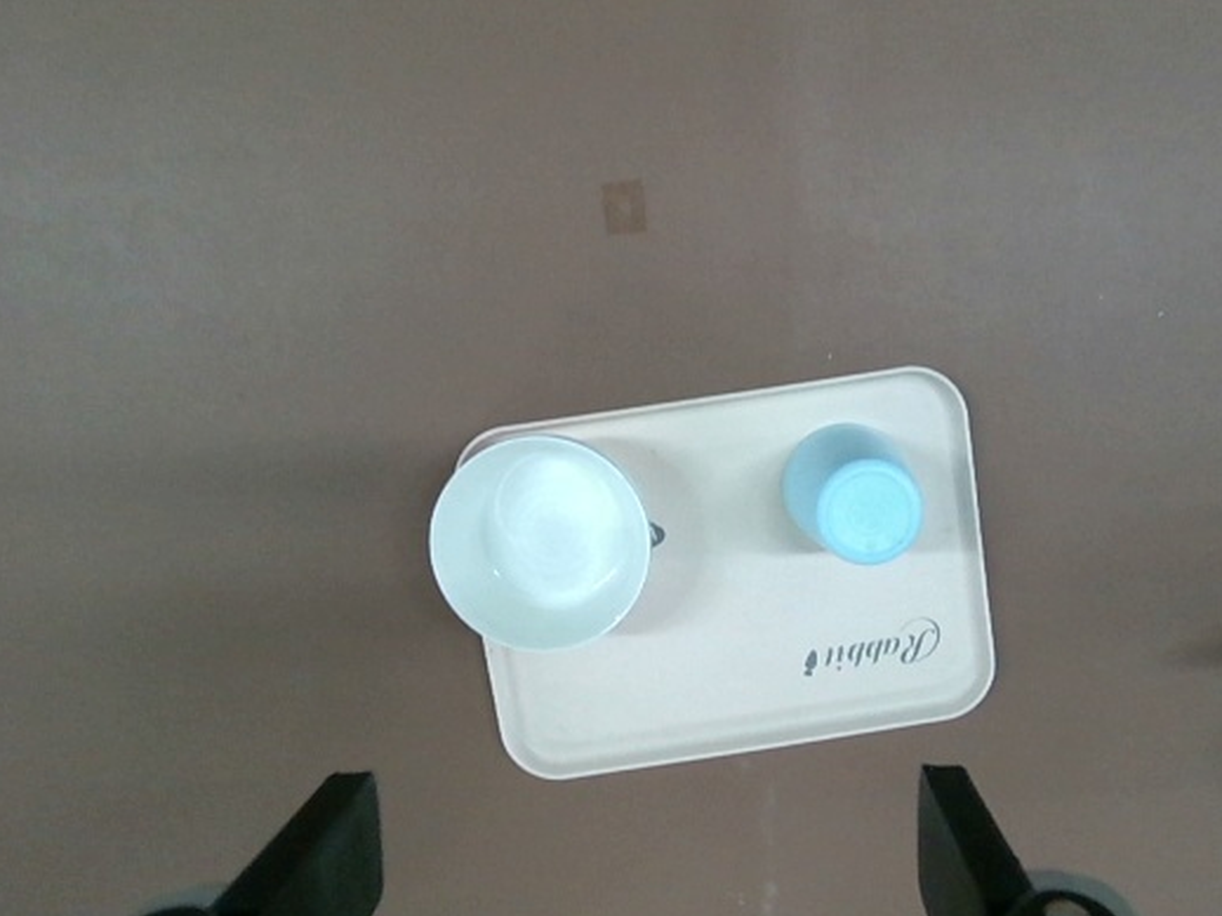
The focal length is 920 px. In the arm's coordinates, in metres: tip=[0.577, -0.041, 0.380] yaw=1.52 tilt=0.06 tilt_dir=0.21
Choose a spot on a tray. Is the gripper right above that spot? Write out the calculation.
Tray: pixel (759, 641)
Where the gripper would land: (684, 453)
Gap right in the picture ≈ 0.043 m
Gap up in the picture ≈ -0.116 m
Picture right, in the arm's axes = (cos(yaw), sin(yaw)) = (cos(1.52), sin(1.52)) = (0.051, 0.999)
Picture up, in the arm's axes = (-sin(yaw), cos(yaw)) = (-0.999, 0.051)
Move = gap right × picture right + gap up × picture up = 0.043 × (0.051, 0.999) + (-0.116) × (-0.999, 0.051) = (0.118, 0.037) m
New position = tip + move = (0.577, -0.041) + (0.118, 0.037) = (0.695, -0.004) m
Distance to move = √(0.118² + 0.037²) = 0.124 m
Lined up (within 0.02 m)? 0.124 ≥ 0.02, so no
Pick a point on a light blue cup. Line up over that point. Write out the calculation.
Light blue cup: pixel (853, 500)
Where the gripper would land: (684, 453)
Gap right in the picture ≈ 0.084 m
Gap up in the picture ≈ -0.010 m
Picture right, in the arm's axes = (cos(yaw), sin(yaw)) = (cos(1.52), sin(1.52)) = (0.051, 0.999)
Picture up, in the arm's axes = (-sin(yaw), cos(yaw)) = (-0.999, 0.051)
Move = gap right × picture right + gap up × picture up = 0.084 × (0.051, 0.999) + (-0.010) × (-0.999, 0.051) = (0.014, 0.083) m
New position = tip + move = (0.577, -0.041) + (0.014, 0.083) = (0.591, 0.042) m
Distance to move = √(0.014² + 0.083²) = 0.084 m
Lined up to begin with (within 0.02 m)? 0.084 ≥ 0.02, so no
